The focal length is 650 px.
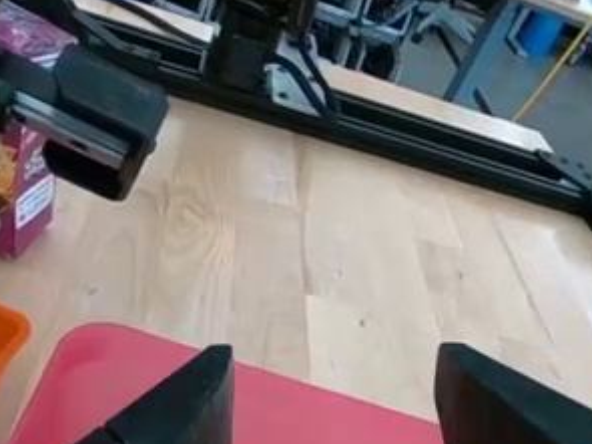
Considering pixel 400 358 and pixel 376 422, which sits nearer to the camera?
pixel 376 422

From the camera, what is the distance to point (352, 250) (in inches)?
18.33

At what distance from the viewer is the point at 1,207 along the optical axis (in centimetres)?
32.0

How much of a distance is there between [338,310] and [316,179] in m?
0.150

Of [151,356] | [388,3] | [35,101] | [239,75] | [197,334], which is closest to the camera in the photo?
[35,101]

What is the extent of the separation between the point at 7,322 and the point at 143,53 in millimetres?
351

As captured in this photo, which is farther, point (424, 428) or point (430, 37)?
point (430, 37)

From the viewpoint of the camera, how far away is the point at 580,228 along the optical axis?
0.629 meters

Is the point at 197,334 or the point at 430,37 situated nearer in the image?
the point at 197,334

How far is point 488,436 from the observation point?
0.085m

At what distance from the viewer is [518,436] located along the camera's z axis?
0.252ft

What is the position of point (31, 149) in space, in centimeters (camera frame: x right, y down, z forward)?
(-12.8, -3.5, 31.0)

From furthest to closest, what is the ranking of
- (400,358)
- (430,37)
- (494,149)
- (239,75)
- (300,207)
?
1. (430,37)
2. (494,149)
3. (239,75)
4. (300,207)
5. (400,358)

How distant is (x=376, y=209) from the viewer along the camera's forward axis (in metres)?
0.522

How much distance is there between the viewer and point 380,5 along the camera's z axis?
218.7cm

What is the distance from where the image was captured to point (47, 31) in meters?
0.305

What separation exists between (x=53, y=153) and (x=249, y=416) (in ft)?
0.425

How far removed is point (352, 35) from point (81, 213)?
193.8 centimetres

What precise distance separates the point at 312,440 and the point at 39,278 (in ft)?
0.571

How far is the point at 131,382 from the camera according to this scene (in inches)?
10.14

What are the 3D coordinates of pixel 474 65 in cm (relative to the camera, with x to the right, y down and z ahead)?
(71.0, -62.2, 265.2)

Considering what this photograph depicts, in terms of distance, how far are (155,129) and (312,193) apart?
0.328m

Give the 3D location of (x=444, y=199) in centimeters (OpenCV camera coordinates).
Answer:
(13.0, -1.9, 57.7)
